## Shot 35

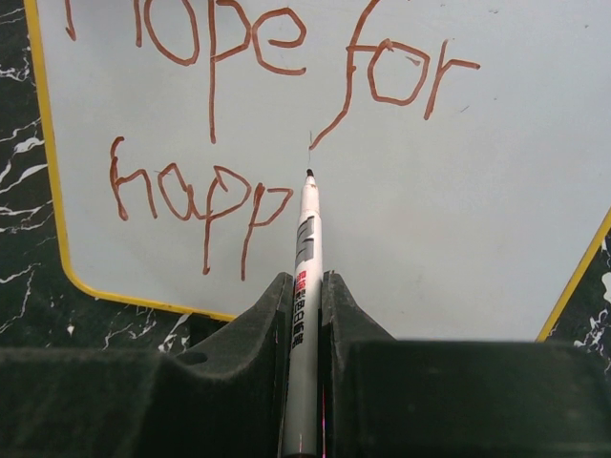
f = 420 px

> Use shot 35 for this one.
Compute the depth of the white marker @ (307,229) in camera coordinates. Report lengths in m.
0.155
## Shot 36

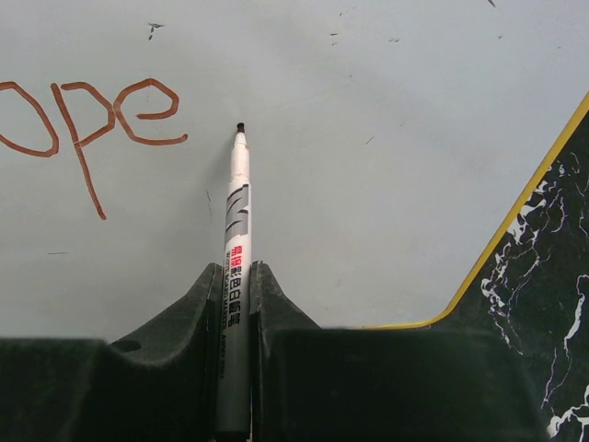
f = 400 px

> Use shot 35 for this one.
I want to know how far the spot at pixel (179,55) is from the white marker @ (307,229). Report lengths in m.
0.133
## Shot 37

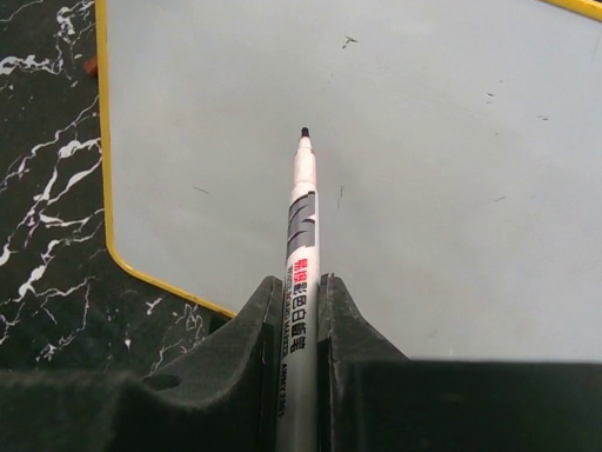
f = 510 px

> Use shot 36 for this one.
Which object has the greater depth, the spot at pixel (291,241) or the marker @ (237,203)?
spot at pixel (291,241)
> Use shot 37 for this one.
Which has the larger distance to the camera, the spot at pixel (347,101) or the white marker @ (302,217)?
spot at pixel (347,101)
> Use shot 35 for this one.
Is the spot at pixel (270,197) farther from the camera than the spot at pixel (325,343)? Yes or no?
yes
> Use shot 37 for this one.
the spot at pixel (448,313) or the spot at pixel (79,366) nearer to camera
spot at pixel (448,313)
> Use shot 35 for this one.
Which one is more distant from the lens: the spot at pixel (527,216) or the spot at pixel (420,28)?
spot at pixel (527,216)
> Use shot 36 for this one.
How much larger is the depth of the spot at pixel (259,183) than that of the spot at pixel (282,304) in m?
0.106
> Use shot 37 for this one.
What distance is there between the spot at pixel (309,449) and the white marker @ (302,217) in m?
0.075
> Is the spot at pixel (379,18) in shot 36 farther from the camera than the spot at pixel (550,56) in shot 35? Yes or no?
no
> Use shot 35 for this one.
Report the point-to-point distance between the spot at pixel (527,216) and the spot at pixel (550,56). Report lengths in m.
0.091
